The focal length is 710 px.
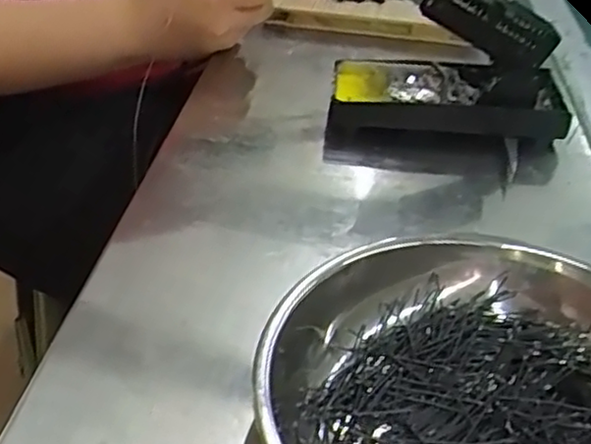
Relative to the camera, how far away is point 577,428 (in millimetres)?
299

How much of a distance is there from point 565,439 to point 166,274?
0.47 metres

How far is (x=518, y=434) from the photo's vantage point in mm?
293

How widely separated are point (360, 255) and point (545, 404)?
0.340 feet

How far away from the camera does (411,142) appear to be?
514 millimetres

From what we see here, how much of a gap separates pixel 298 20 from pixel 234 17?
10.9 centimetres

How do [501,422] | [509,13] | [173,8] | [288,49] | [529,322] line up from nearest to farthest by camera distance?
1. [501,422]
2. [529,322]
3. [509,13]
4. [173,8]
5. [288,49]

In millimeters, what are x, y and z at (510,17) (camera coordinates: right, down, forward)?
(145, -138, 481)

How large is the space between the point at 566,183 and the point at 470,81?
10.9 centimetres

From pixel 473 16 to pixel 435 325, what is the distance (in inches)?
9.28

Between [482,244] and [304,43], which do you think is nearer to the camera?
[482,244]

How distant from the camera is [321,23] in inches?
25.75

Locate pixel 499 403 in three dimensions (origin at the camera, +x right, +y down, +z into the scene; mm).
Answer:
(86, 77, 306)

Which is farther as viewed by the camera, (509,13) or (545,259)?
(509,13)

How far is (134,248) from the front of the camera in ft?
2.26

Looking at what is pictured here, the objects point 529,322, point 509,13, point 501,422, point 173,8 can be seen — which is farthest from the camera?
point 173,8

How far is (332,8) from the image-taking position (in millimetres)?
689

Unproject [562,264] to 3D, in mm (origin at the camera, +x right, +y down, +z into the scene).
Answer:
(126, 20, 341)

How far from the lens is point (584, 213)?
1.509 ft

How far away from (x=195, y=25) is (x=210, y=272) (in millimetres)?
245

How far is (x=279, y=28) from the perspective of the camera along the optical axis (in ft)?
2.20

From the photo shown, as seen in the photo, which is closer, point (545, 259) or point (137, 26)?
point (545, 259)

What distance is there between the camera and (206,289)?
2.301 feet
